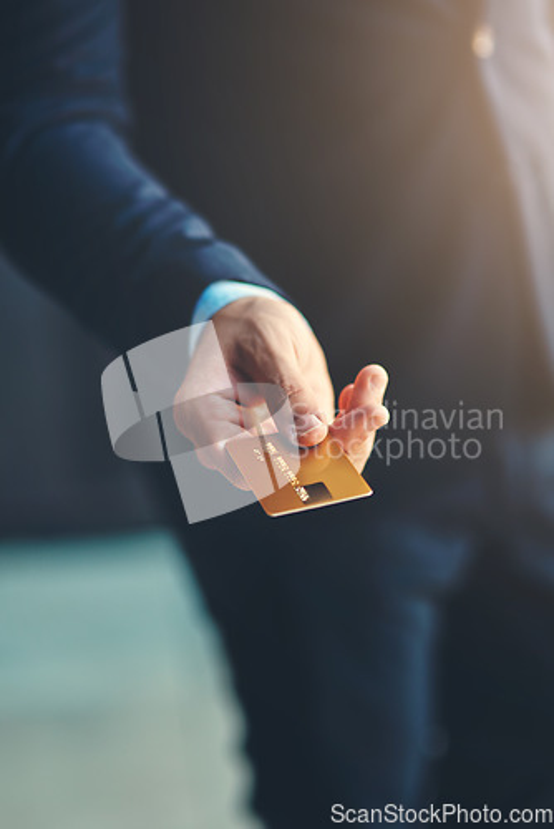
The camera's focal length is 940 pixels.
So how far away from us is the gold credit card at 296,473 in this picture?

483 millimetres

